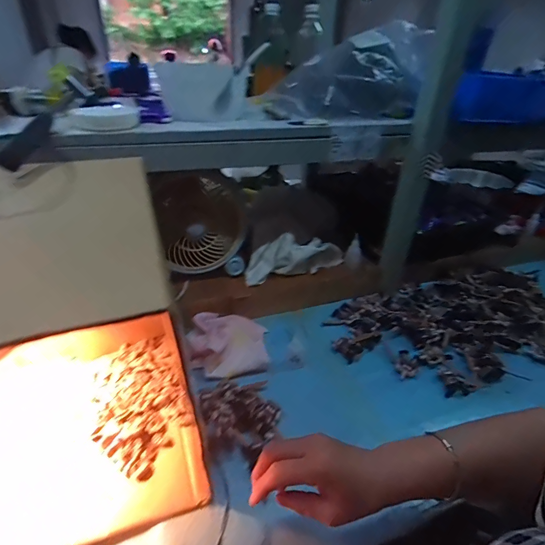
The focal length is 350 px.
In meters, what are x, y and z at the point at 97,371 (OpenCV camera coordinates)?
(-0.279, 0.160, 0.548)

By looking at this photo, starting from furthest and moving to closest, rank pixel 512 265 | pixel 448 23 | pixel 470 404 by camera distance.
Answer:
pixel 512 265, pixel 448 23, pixel 470 404

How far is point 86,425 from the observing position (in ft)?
1.682

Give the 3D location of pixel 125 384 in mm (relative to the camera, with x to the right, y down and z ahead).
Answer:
(-226, 173, 528)

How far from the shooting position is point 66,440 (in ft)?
1.630

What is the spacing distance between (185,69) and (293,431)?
60.1cm

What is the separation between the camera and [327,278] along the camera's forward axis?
77.5 cm

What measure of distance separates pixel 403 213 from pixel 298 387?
44.0 centimetres

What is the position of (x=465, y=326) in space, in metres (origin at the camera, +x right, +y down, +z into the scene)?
(0.386, 0.108, 0.687)

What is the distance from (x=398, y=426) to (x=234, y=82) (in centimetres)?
59.8

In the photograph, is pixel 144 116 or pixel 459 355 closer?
pixel 144 116

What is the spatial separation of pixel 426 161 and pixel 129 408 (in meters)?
0.656

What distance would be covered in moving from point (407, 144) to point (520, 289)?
427mm

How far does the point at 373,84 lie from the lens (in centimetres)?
64.8

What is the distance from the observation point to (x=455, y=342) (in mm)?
661

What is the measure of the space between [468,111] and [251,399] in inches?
29.67

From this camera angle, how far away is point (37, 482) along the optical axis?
463 millimetres

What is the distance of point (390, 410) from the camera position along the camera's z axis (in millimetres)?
540

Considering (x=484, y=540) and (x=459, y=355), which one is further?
(x=459, y=355)

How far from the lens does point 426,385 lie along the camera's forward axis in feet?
1.905

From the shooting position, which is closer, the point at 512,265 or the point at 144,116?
the point at 144,116

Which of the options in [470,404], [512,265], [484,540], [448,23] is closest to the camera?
[484,540]

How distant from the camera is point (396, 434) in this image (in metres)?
0.517
